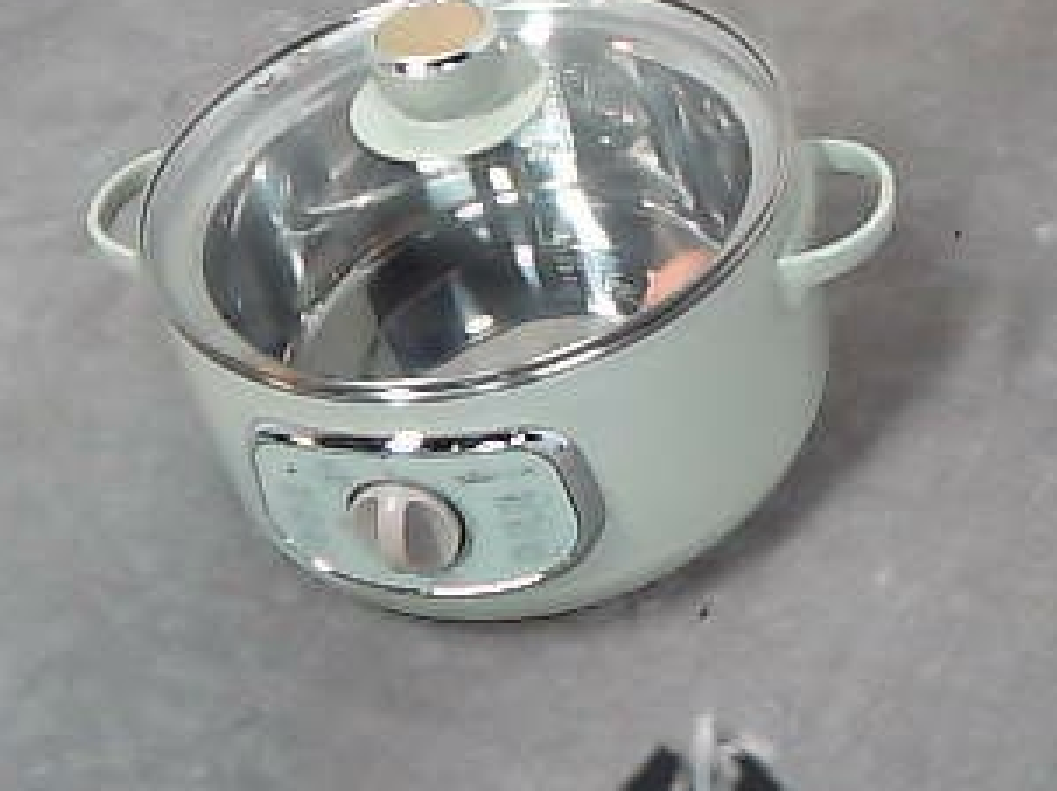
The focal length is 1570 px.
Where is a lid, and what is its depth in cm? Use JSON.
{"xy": [523, 194], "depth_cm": 66.2}
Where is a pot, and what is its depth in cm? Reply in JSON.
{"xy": [484, 264], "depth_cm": 67.9}
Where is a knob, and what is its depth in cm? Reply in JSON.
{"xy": [404, 519], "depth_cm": 52.7}
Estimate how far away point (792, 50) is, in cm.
84.2
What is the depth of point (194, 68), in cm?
90.3
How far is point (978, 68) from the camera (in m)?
0.811
